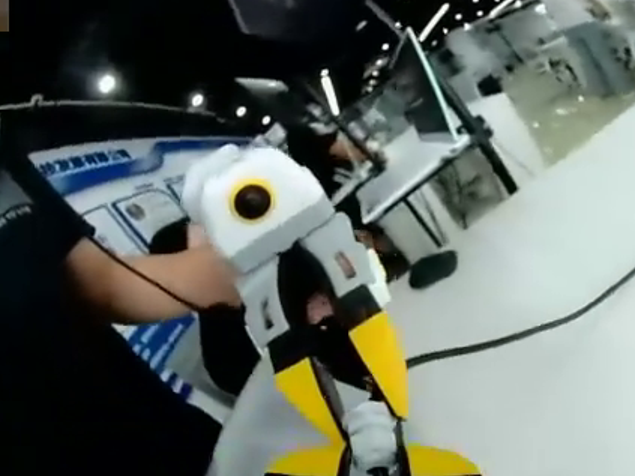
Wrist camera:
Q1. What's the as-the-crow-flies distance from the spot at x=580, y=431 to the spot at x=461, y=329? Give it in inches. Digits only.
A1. 8.8

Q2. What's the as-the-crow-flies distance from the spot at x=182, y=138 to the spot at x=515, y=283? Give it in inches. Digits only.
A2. 124.7

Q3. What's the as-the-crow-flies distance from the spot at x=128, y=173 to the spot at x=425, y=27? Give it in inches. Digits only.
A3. 192.2

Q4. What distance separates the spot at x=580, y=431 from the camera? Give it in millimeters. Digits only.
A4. 150

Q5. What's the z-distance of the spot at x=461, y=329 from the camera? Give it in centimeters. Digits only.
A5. 37.2

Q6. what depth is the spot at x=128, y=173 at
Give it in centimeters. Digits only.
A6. 197.5

